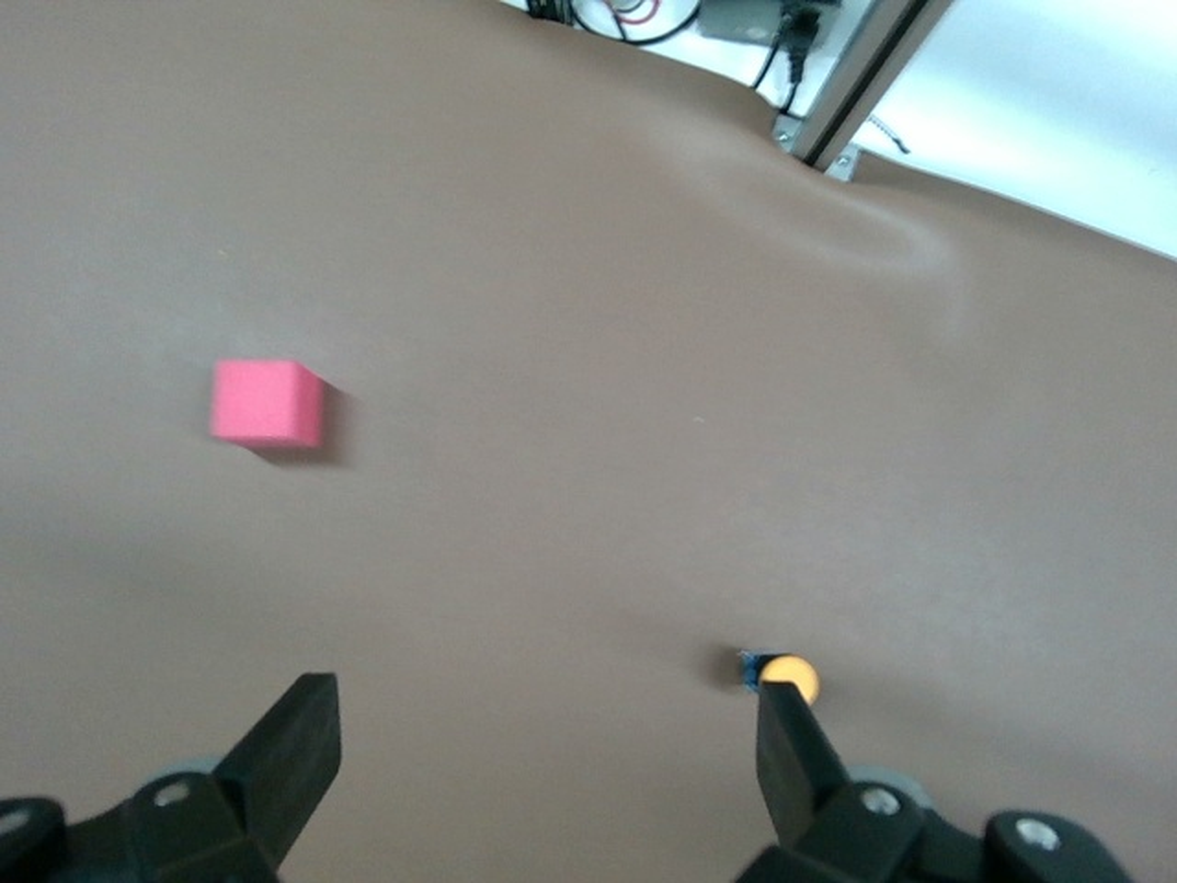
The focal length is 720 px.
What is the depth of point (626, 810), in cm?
56.2
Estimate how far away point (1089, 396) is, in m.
0.629
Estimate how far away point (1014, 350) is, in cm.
63.0
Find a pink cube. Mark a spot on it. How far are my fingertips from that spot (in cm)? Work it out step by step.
Where the fingertips would meet: at (549, 719), depth ≈ 16.4 cm
Pink cube: at (267, 403), depth ≈ 53.0 cm
Ahead = object depth - fingertip depth = 53.0 - 16.4 = 36.6 cm
Right of the fingertips ≈ -23.3 cm
Down from the fingertips ≈ -9.6 cm
Total distance = √(ahead² + right² + down²) = √(36.6² + (-23.3)² + (-9.6)²) = 44.4 cm
